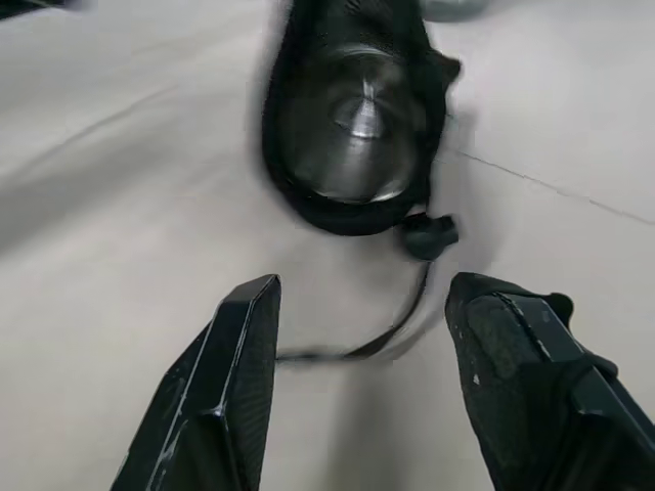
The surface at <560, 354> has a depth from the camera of 6 cm.
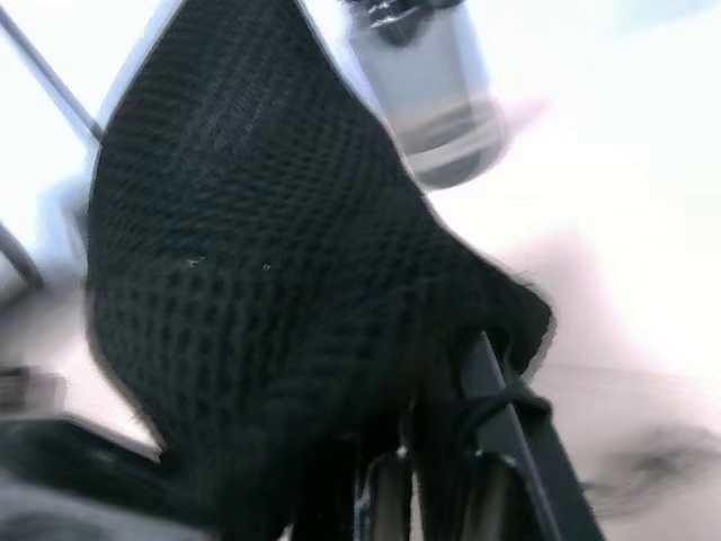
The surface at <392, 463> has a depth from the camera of 6 cm.
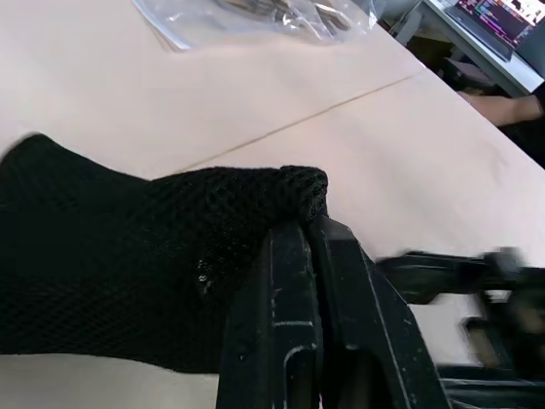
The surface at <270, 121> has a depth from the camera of 33 cm.
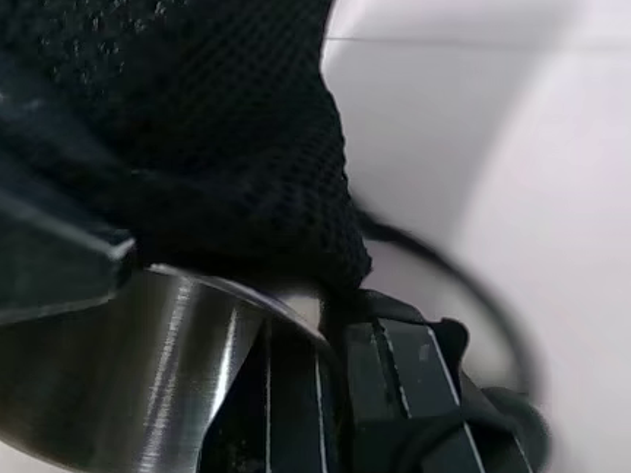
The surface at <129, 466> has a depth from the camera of 12 cm.
